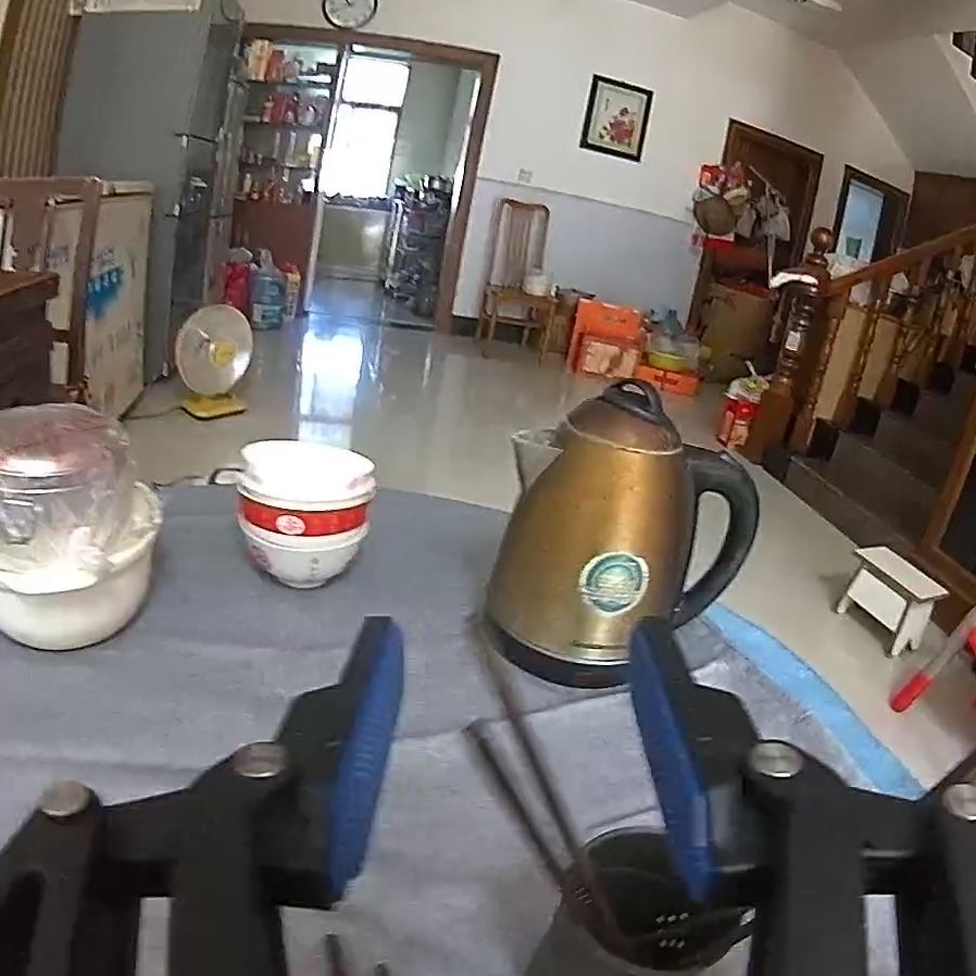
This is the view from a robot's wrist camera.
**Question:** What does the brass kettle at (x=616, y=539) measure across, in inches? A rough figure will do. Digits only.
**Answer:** 9

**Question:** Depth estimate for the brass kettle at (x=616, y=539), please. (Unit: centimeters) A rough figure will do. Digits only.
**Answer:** 49

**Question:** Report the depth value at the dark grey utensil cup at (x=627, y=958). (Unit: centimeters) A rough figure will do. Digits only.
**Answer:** 21

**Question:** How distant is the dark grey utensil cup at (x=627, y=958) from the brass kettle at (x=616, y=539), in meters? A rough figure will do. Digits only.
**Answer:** 0.31

